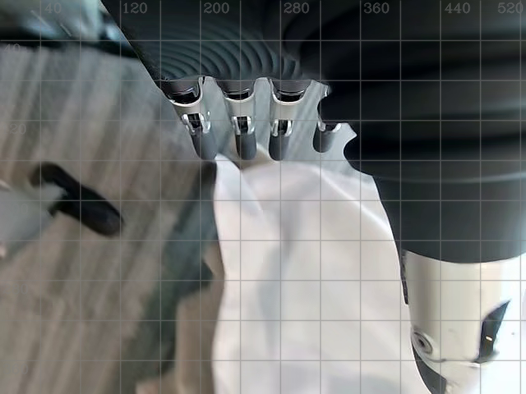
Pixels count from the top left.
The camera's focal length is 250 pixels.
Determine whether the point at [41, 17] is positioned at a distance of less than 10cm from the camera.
No.
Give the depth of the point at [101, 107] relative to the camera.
52cm.
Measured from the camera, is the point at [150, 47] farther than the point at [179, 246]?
No.
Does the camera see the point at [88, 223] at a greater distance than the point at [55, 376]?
No.
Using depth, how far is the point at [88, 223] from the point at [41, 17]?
39cm.
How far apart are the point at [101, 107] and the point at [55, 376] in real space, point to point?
71cm.
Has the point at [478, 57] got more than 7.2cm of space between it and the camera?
No.
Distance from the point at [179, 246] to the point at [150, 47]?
60cm.
